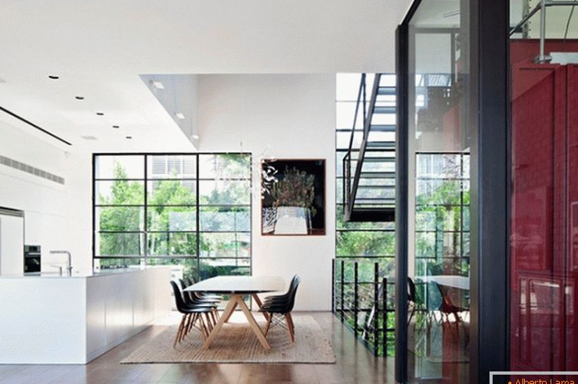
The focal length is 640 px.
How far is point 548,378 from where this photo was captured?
2967 millimetres

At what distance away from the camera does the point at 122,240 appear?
458 inches

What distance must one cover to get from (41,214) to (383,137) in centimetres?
557

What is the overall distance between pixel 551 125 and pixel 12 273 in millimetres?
7931

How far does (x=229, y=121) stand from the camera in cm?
1162

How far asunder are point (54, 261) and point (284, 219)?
4.01 metres

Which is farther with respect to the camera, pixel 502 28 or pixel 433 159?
pixel 433 159

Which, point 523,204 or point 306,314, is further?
point 306,314

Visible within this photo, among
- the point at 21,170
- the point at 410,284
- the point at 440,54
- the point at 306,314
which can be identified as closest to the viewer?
the point at 440,54

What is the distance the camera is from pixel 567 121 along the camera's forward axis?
117 inches

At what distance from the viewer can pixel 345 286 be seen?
9.63m

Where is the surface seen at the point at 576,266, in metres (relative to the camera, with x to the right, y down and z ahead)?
(1.30, 0.33, 2.91)

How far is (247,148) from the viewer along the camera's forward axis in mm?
11579

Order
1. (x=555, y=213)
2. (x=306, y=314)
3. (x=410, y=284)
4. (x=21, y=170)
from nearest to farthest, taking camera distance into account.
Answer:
(x=555, y=213) → (x=410, y=284) → (x=21, y=170) → (x=306, y=314)

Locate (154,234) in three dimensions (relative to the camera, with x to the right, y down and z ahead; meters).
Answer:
(-2.46, 0.78, 11.60)

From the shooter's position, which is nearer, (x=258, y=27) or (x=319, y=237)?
(x=258, y=27)

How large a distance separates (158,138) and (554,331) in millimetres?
8073

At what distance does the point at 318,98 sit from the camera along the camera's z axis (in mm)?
11661

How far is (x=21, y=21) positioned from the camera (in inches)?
197

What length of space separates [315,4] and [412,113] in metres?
1.10

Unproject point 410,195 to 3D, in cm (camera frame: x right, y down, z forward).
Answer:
(92, 3, 483)

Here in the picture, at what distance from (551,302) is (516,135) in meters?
0.79

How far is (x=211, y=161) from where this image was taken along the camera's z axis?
11.7 m
